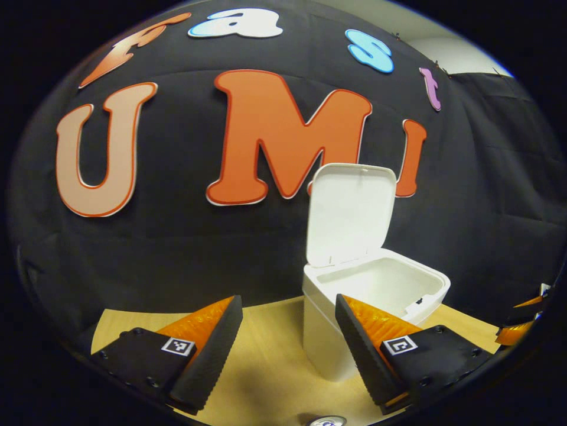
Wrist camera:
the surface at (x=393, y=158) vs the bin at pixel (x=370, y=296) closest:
The bin at pixel (x=370, y=296).
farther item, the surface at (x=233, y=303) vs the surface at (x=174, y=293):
The surface at (x=174, y=293).
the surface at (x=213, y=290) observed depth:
460mm.
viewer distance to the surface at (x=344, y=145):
390mm.
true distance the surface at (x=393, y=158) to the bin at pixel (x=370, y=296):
433mm.
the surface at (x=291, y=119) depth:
331mm.
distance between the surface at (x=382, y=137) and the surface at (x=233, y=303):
530mm.
